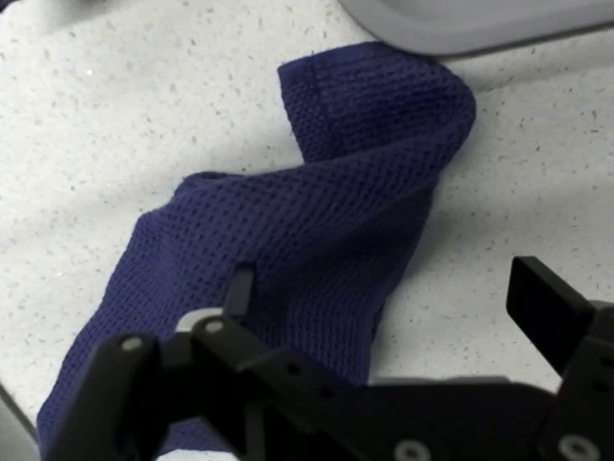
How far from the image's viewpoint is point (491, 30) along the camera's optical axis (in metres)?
0.194

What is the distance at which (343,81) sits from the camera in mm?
209

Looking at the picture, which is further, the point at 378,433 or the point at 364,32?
the point at 364,32

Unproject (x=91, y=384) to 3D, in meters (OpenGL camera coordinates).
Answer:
(-0.043, -0.031, -0.092)

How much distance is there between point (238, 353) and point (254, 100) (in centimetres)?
14.1

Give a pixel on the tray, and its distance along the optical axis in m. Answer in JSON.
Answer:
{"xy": [483, 29], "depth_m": 0.193}

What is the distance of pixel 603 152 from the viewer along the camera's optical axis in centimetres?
24.3

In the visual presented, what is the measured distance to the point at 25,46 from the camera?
19.2cm

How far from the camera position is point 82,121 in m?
0.208

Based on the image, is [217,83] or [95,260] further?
[95,260]

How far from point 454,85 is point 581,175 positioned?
97 mm

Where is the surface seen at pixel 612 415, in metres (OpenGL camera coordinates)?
(0.049, -0.030, -0.077)

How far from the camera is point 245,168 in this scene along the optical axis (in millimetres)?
227

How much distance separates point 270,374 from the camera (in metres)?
0.089

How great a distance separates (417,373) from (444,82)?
0.607ft

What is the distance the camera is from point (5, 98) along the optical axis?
20.1 centimetres

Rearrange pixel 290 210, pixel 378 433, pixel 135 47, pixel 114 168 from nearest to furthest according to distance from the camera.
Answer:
pixel 378 433 < pixel 290 210 < pixel 135 47 < pixel 114 168

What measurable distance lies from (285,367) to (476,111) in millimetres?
181
